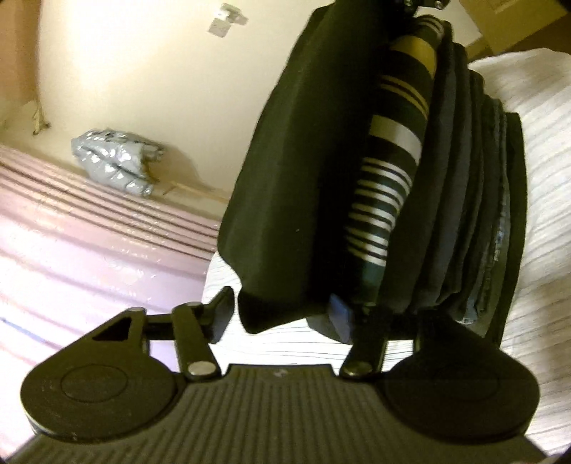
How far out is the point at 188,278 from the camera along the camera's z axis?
1.596 metres

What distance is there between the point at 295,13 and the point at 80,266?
1732 mm

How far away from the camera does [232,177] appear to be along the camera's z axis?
1.864 m

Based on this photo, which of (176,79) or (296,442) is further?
(176,79)

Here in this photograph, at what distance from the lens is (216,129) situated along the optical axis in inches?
58.75

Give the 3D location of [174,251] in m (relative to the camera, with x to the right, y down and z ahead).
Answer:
(-0.680, 0.135, 1.599)

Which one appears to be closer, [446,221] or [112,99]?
[446,221]

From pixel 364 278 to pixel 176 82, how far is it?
1485 millimetres

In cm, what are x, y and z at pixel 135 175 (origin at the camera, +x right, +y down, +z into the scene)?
(-88.2, -32.9, 142.1)

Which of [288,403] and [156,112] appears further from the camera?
[156,112]

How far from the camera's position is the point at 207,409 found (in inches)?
1.89

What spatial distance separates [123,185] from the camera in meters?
1.401

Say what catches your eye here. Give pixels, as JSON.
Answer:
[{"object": "bed", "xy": [535, 142]}, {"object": "folded black garment", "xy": [296, 171]}]

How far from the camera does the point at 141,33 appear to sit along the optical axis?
910mm

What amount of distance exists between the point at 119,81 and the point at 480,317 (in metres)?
1.749

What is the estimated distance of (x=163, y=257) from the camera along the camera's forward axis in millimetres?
1550

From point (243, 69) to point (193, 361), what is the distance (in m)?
1.372

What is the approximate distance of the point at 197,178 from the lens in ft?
6.113
